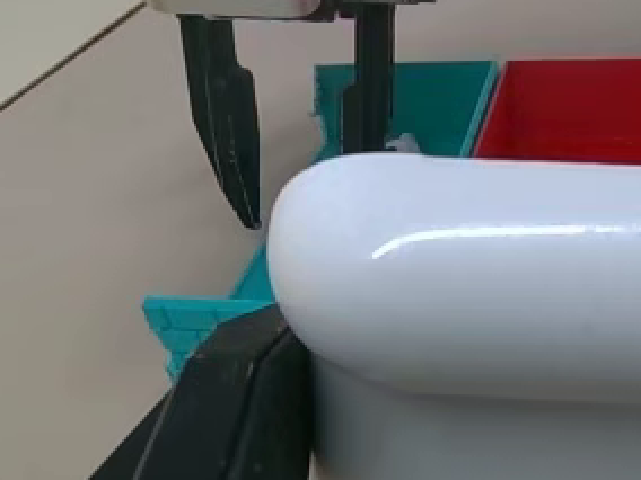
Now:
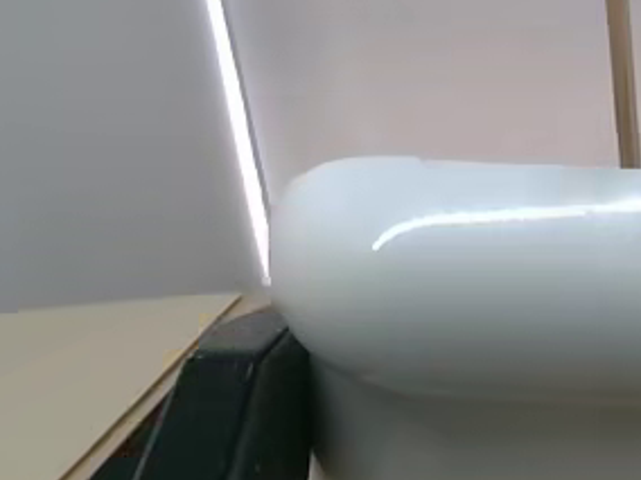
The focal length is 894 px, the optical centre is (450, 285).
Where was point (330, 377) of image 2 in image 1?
on the gripper
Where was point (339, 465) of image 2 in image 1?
on the gripper
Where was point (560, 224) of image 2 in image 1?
moved
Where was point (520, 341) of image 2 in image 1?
moved
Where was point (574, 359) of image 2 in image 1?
moved
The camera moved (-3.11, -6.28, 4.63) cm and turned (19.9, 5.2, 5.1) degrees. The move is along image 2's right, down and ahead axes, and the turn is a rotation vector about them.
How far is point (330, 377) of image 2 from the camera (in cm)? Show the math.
Same point in image 1: it moves with the camera, so can't triangulate
Depth ≈ 8.9 cm
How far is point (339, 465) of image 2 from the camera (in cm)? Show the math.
Same point in image 1: it moves with the camera, so can't triangulate
Depth ≈ 9.4 cm
